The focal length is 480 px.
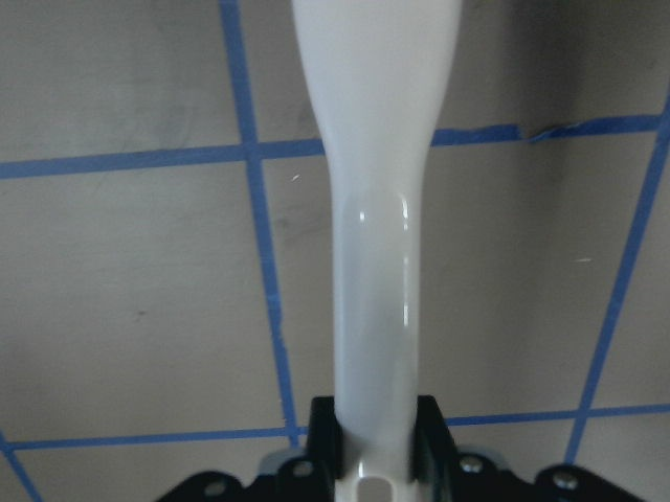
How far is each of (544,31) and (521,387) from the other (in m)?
0.260

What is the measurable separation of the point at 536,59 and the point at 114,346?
13.21 inches

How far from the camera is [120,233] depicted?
0.307 metres

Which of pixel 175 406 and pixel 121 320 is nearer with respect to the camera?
pixel 121 320

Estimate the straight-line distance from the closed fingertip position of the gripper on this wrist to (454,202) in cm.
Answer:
17.5

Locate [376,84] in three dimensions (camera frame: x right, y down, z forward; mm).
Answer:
(8, -39, 115)

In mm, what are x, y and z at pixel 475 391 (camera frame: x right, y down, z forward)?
(106, 114, 382)

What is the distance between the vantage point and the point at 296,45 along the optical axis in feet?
0.827

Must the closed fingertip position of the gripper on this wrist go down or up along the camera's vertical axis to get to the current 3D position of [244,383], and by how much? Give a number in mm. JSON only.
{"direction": "down", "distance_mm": 45}

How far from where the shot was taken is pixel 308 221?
0.999 ft

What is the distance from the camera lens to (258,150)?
0.920 feet

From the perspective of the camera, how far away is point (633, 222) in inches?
12.10

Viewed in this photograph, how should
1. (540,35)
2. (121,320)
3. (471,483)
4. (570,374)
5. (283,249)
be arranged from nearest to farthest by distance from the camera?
(471,483) → (540,35) → (283,249) → (121,320) → (570,374)

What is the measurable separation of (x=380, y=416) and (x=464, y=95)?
0.194m

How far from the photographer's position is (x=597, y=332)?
1.158ft

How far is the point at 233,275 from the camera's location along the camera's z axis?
324mm

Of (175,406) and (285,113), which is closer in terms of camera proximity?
(285,113)

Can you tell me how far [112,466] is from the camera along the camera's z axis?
424mm

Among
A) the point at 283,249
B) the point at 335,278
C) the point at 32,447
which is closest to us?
the point at 335,278

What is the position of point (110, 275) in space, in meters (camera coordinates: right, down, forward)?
(-0.154, 0.019, 0.323)

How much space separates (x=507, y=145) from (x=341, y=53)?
0.193 metres

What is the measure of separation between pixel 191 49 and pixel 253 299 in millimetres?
163

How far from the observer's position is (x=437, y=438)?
0.420ft

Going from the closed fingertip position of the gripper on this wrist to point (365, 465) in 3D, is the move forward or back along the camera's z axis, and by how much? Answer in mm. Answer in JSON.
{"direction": "back", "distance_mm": 23}

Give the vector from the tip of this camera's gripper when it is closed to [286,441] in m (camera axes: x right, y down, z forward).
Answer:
(-0.057, 0.104, 0.250)

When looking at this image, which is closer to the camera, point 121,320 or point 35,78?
point 35,78

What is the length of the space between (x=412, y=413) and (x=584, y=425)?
0.336 metres
